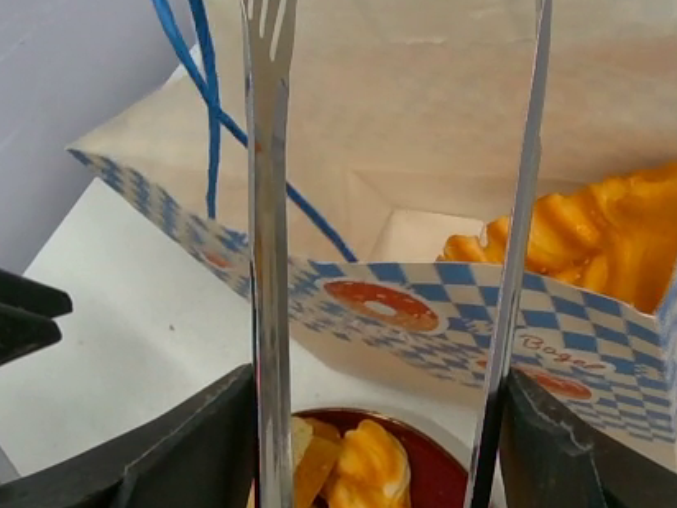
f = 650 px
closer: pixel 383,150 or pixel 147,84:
Pixel 383,150.
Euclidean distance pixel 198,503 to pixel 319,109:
333mm.
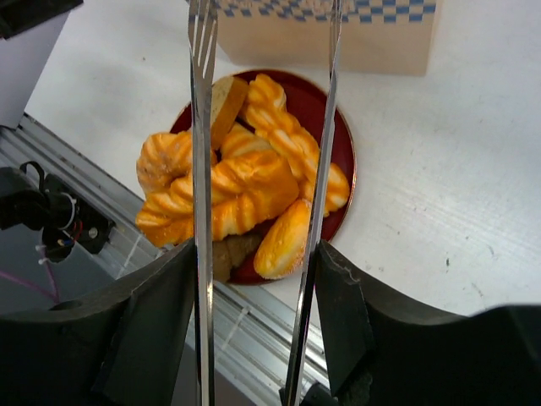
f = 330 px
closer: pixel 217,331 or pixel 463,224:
Pixel 463,224.
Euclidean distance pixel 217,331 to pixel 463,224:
353mm.
